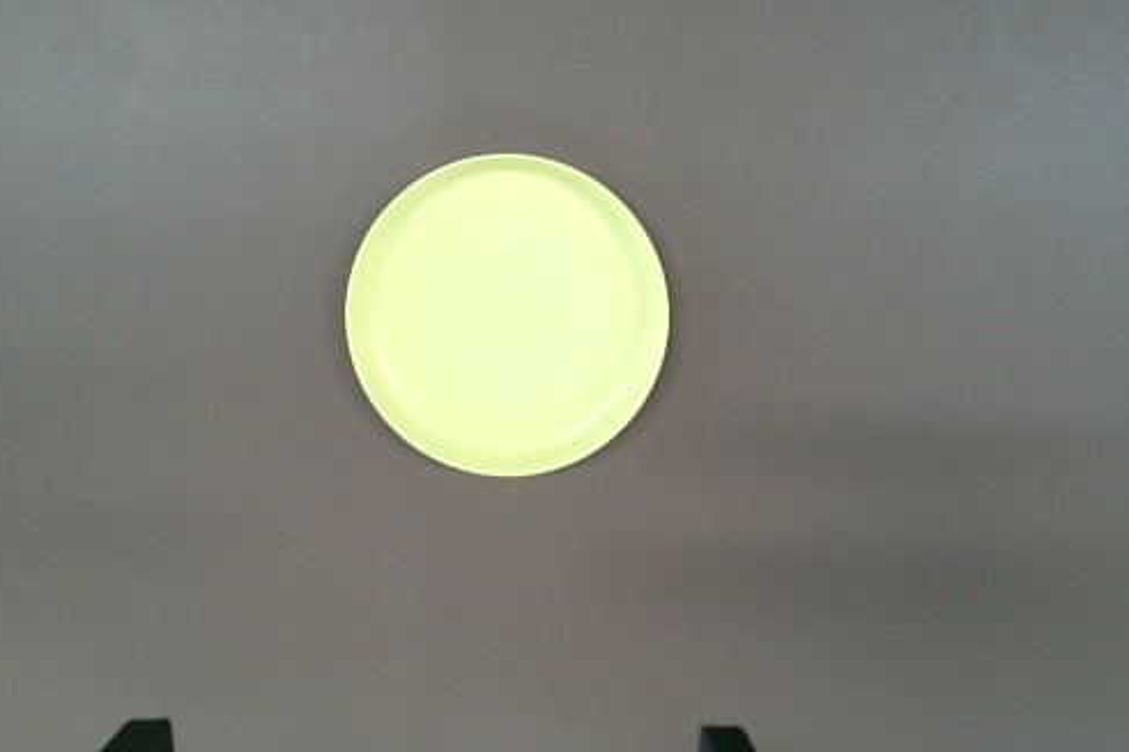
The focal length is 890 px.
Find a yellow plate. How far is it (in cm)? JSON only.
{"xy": [507, 295], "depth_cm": 52.2}
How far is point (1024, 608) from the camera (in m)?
0.550
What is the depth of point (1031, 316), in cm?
51.2
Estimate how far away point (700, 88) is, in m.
0.494
